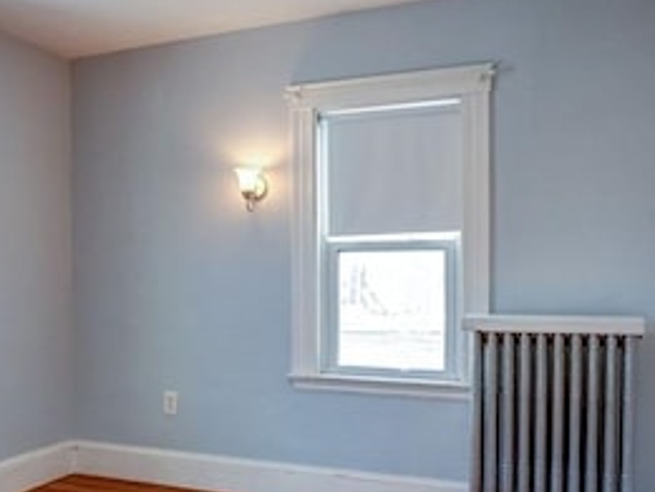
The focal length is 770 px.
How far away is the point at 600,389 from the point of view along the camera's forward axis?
347 cm

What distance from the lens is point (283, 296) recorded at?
13.4ft

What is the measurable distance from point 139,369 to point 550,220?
7.39ft

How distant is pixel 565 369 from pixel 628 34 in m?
1.46

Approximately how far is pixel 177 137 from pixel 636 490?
2.78 m

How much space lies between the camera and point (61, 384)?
4326 millimetres

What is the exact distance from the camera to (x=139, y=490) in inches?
160

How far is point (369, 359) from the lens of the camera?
159 inches

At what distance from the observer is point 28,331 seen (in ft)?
13.3

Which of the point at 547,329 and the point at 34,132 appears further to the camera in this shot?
the point at 34,132

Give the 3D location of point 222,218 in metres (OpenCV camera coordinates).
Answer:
(-0.58, -0.15, 4.22)

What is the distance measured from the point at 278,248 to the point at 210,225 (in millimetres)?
417

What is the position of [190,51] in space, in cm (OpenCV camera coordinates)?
(-77, -106, 429)

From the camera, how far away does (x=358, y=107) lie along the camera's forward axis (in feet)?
13.1

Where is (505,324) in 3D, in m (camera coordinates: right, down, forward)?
(0.72, 0.35, 3.54)

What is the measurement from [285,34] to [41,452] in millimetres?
2635

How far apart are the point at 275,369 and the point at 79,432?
1.32m

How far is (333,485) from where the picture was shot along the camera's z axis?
13.0 ft

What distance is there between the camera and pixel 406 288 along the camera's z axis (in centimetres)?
400

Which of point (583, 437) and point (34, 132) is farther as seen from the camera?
point (34, 132)
